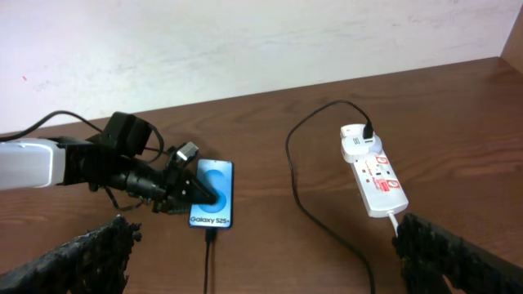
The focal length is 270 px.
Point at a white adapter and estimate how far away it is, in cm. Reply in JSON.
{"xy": [386, 200], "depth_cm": 42.5}
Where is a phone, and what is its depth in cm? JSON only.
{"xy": [209, 216], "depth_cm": 48.5}
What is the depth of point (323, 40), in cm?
64.4
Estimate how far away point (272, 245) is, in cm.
44.0
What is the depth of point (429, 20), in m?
0.61
